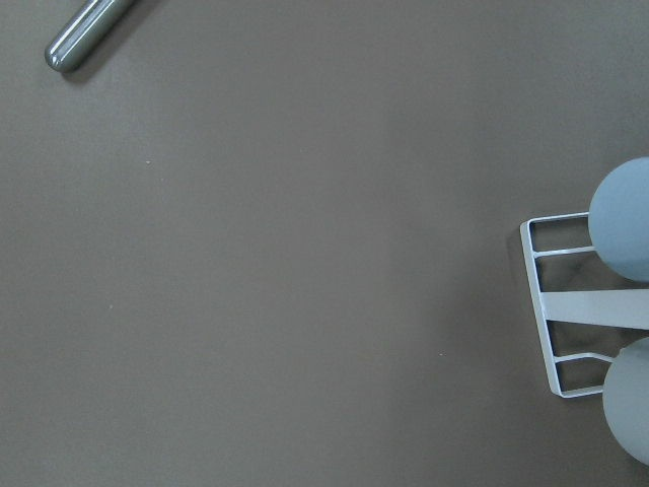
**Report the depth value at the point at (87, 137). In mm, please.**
393

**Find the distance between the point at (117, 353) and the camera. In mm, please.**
364

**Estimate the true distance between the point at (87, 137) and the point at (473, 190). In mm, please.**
319

